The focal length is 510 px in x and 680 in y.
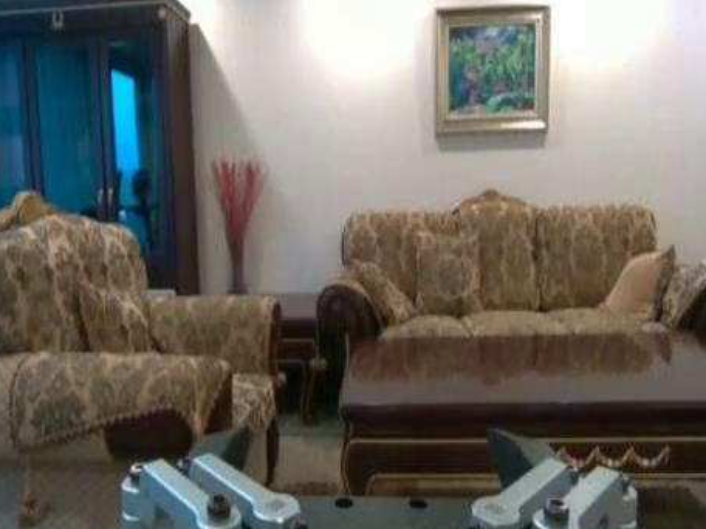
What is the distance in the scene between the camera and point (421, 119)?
3615 millimetres

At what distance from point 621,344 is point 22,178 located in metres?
3.750

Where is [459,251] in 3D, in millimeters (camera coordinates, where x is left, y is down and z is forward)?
(-679, -67, 3241)

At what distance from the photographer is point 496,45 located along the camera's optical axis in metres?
3.537

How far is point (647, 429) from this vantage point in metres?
1.621

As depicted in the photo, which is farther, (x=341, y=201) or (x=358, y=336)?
(x=341, y=201)

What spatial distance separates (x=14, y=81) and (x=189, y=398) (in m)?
2.967

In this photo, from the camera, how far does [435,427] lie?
1.664m

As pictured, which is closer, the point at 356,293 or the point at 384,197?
the point at 356,293

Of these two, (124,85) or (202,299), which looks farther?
(124,85)

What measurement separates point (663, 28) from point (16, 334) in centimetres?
396.9

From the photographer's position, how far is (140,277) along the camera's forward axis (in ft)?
7.683

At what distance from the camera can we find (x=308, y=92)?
3.649 m

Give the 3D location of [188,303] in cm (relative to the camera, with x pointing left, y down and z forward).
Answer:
(78.8, 13.9, 238.5)

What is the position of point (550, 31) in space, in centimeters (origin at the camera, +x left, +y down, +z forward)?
(-137.0, -121.6, 351.8)

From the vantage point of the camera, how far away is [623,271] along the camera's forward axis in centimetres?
319.6

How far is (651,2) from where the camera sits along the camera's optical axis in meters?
3.469

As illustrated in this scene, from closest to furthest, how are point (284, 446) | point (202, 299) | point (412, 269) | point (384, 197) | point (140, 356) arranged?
point (140, 356), point (202, 299), point (284, 446), point (412, 269), point (384, 197)

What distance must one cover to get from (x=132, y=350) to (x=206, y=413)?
2.146ft

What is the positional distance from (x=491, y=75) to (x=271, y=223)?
1763 mm

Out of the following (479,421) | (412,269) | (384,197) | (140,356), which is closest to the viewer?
(140,356)

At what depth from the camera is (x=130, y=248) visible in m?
2.305

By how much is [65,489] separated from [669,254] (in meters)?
3.013
